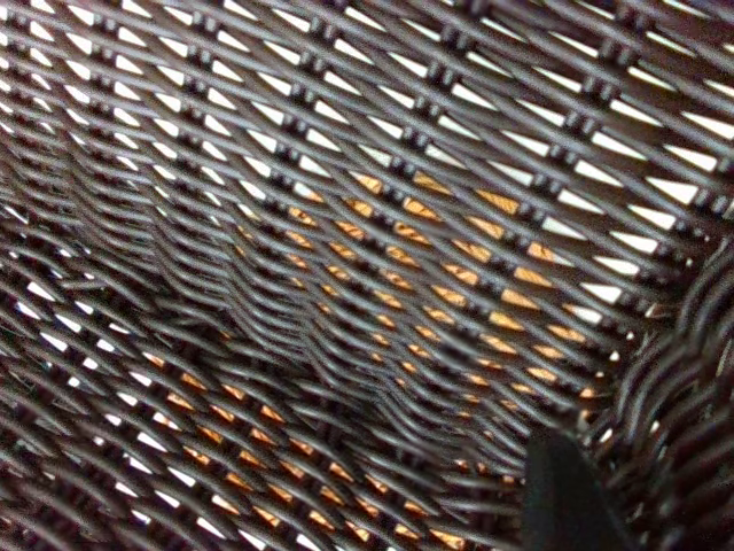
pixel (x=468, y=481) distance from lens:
19.0 centimetres
